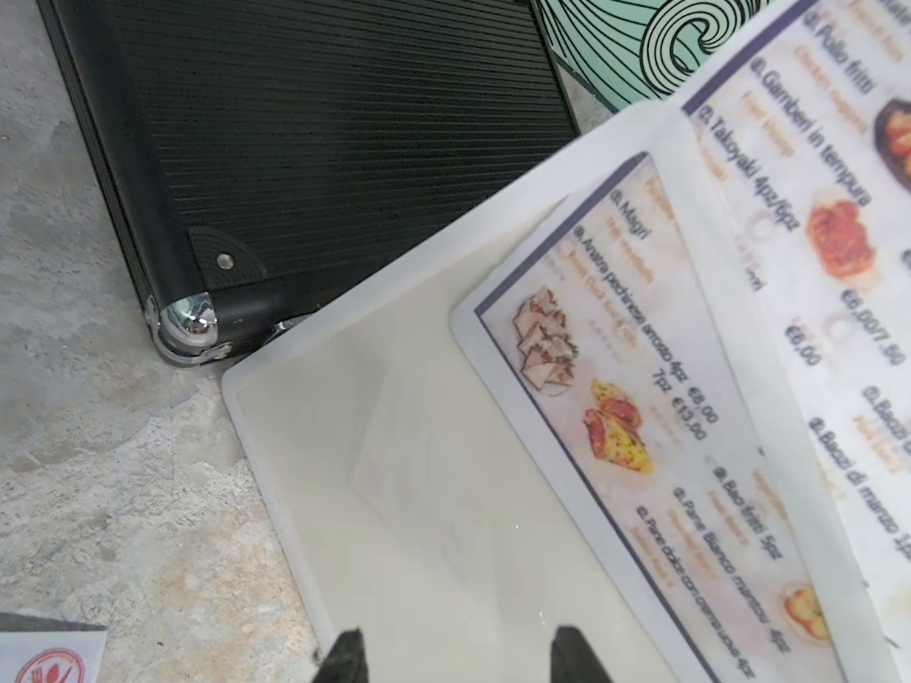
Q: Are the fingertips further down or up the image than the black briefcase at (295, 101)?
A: The fingertips are further down in the image.
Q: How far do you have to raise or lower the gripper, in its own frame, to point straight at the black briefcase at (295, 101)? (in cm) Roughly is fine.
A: You'd move 8 cm up.
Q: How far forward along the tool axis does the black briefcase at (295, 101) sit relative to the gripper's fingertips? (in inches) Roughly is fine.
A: Looks like 8 in.
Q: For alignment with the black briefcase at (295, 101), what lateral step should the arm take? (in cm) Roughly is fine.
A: 8 cm left or so.
